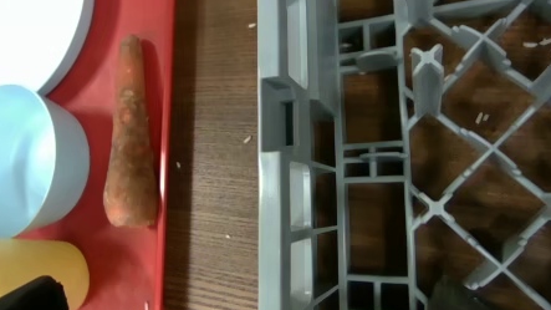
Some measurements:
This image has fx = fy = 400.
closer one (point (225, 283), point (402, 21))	point (402, 21)
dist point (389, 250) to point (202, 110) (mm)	154
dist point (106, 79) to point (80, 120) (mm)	42
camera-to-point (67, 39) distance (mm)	333
